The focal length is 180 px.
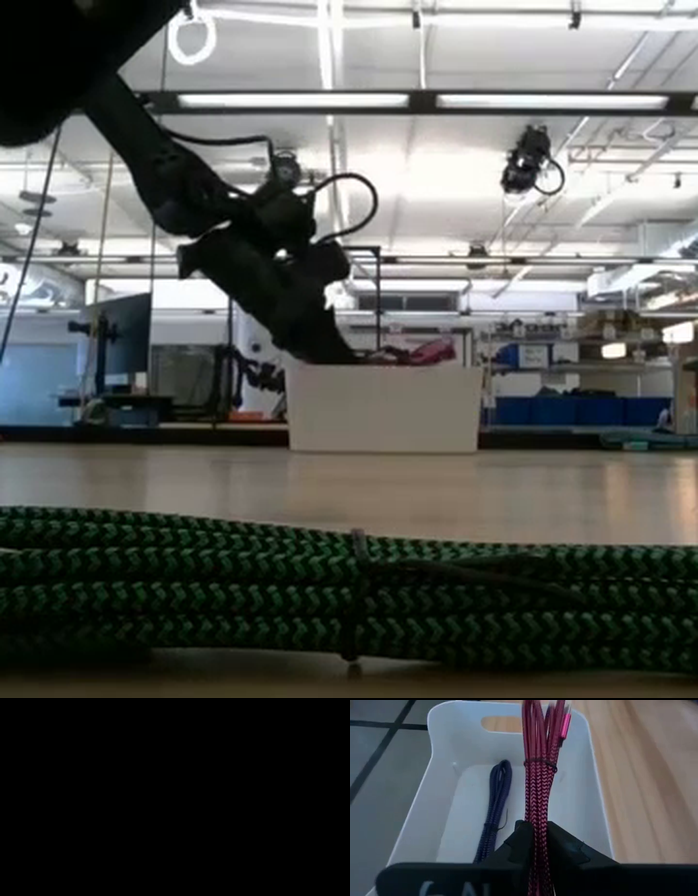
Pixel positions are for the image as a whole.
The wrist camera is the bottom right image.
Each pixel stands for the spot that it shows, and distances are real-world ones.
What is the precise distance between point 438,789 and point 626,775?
21.3 cm

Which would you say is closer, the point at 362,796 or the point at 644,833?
the point at 644,833

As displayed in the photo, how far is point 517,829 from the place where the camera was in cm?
9.1

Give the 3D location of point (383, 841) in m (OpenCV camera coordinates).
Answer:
(-0.790, 0.231, 0.970)

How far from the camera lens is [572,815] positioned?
187 mm

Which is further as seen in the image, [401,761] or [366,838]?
[401,761]

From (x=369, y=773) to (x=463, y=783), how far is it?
143.5cm

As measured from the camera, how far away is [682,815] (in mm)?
191

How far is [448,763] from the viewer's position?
0.577ft

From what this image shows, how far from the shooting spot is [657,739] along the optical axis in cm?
25.1

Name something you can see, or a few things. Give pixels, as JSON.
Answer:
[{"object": "purple cable", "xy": [494, 811]}]

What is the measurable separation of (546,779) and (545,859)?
0.044 meters

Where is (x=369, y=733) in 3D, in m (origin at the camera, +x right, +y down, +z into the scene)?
(-1.286, -0.543, 1.443)

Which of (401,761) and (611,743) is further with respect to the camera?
(401,761)

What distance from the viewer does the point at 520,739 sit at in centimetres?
18.7

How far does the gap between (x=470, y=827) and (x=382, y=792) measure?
1.293 m

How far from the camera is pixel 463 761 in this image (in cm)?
19.7

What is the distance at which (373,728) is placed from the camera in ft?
4.842
